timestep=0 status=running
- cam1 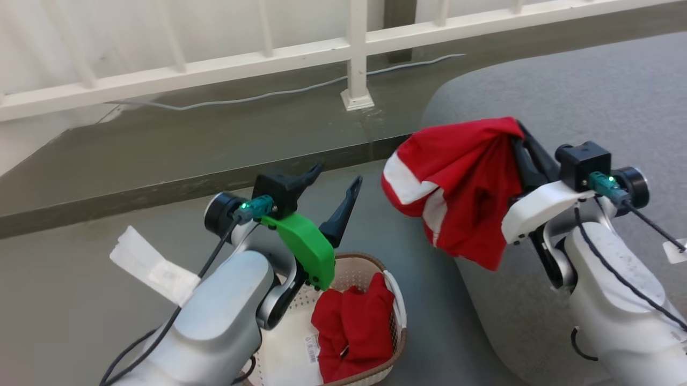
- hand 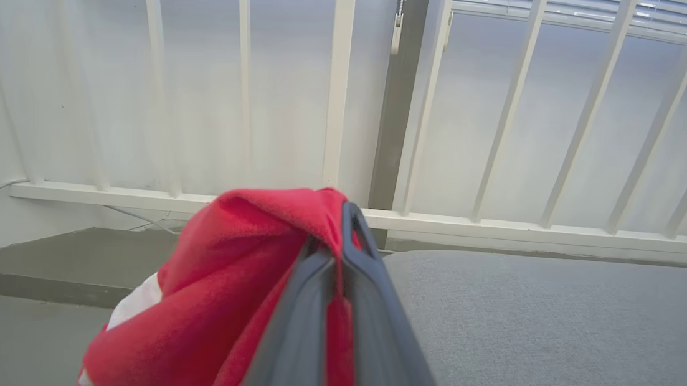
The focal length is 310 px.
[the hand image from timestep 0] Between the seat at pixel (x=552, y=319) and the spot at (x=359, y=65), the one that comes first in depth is the seat at pixel (x=552, y=319).
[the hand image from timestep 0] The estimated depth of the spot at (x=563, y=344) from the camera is 331 millimeters.
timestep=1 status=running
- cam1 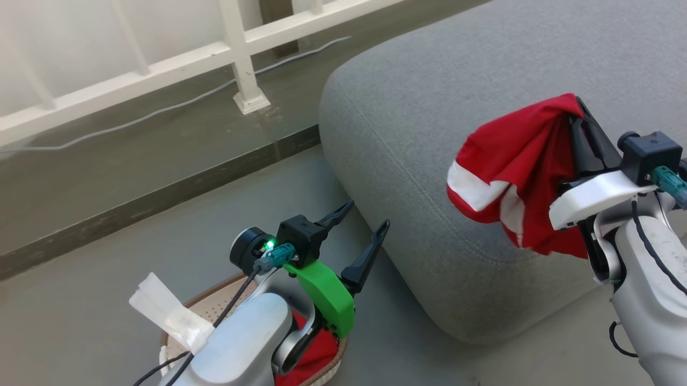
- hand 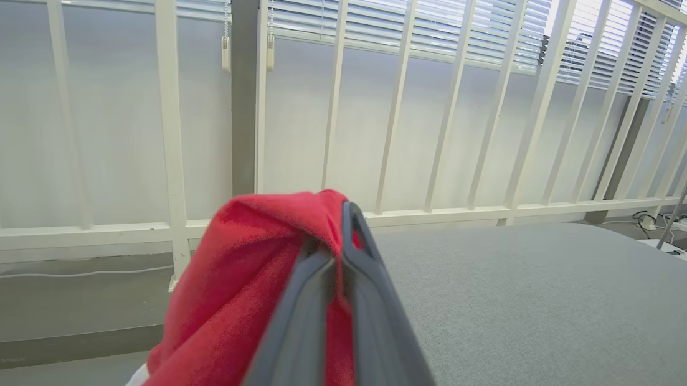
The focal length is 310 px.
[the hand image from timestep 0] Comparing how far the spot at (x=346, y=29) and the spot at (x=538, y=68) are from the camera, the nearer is the spot at (x=346, y=29).
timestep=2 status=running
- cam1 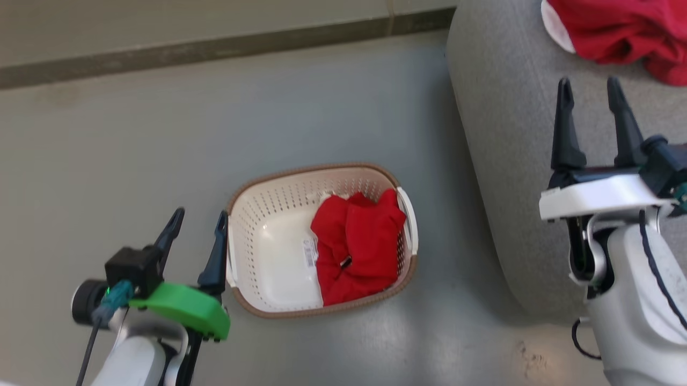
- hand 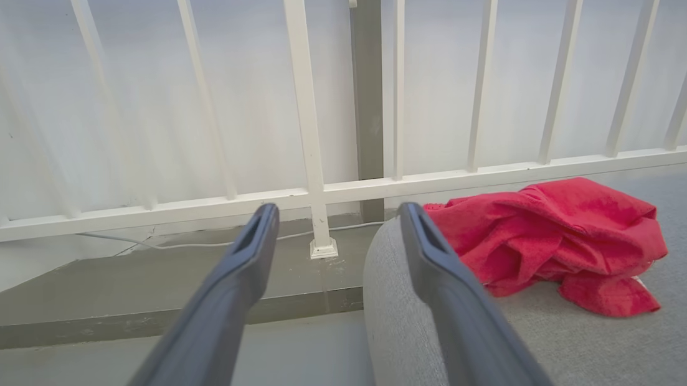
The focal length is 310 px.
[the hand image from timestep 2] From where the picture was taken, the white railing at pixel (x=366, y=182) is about 751 millimeters away.
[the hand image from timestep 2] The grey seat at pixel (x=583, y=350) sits 233 millimeters from the camera.
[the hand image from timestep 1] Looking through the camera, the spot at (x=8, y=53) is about 678 millimeters away.
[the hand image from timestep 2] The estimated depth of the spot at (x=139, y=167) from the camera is 657 millimeters.
